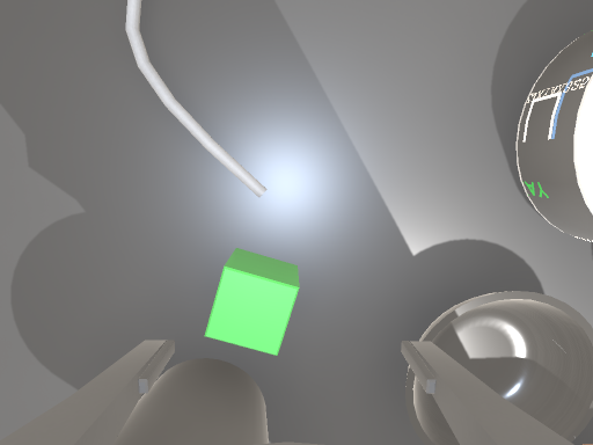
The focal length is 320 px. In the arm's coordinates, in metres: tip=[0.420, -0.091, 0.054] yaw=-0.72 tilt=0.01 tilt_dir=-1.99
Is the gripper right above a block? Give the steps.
Block: at (254, 301)
Going straight down, the gripper lands at: (289, 300)
Gap right in the picture ≈ -0.012 m
Gap up in the picture ≈ 0.011 m
Picture right, in the arm's axes = (cos(yaw), sin(yaw)) = (cos(-0.72), sin(-0.72)) = (0.752, -0.659)
Picture up, in the arm's axes = (-sin(yaw), cos(yaw)) = (0.659, 0.752)
Move = gap right · picture right + gap up · picture up = -0.012 · (0.752, -0.659) + 0.011 · (0.659, 0.752) = (-0.002, 0.016) m
New position = tip + move = (0.420, -0.091) + (-0.002, 0.016) = (0.418, -0.075) m
Distance to move = √((-0.002)² + 0.016²) = 0.016 m
Lined up (within 0.02 m)? 0.016 < 0.02, so yes
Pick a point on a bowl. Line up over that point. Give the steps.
Bowl: at (513, 360)
Going straight down, the gripper lands at: (289, 300)
Gap right in the picture ≈ 0.098 m
Gap up in the picture ≈ -0.027 m
Picture right, in the arm's axes = (cos(yaw), sin(yaw)) = (cos(-0.72), sin(-0.72)) = (0.752, -0.659)
Picture up, in the arm's axes = (-sin(yaw), cos(yaw)) = (0.659, 0.752)
Move = gap right · picture right + gap up · picture up = 0.098 · (0.752, -0.659) + (-0.027) · (0.659, 0.752) = (0.056, -0.085) m
New position = tip + move = (0.420, -0.091) + (0.056, -0.085) = (0.476, -0.176) m
Distance to move = √(0.056² + (-0.085)²) = 0.102 m
Already lined up (within 0.02 m)? 0.102 ≥ 0.02, so no
